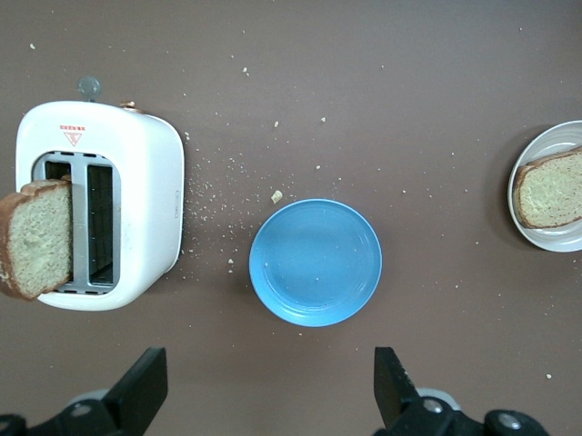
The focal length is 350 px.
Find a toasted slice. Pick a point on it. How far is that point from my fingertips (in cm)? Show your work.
Where the fingertips would meet: pixel (271, 355), depth ≈ 16.4 cm
Toasted slice: pixel (35, 215), depth ≈ 31.9 cm
Ahead = object depth − fingertip depth = 31.9 − 16.4 = 15.5 cm
Right of the fingertips ≈ -22.6 cm
Down from the fingertips ≈ -6.8 cm
Straight-line distance = √(ahead² + right² + down²) = √(15.5² + (-22.6)² + (-6.8)²) = 28.2 cm
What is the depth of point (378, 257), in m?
0.531
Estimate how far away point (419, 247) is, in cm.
55.3
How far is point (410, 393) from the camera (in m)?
0.114
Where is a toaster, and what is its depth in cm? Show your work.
Pixel: (120, 154)
Edge pixels: (100, 104), (100, 310)
Apparent span = 310 − 104 = 206 px
Real span ≈ 21.5 cm
Depth = focal length × real span / apparent span = 350 × 21.5 / 206 = 36.5 cm
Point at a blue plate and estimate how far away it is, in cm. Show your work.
Pixel: (316, 253)
Edge pixels: (269, 309), (361, 216)
Apparent span = √((361 − 269)² + (309 − 216)²) = 131 px
Real span ≈ 19.7 cm
Depth = focal length × real span / apparent span = 350 × 19.7 / 131 = 52.6 cm
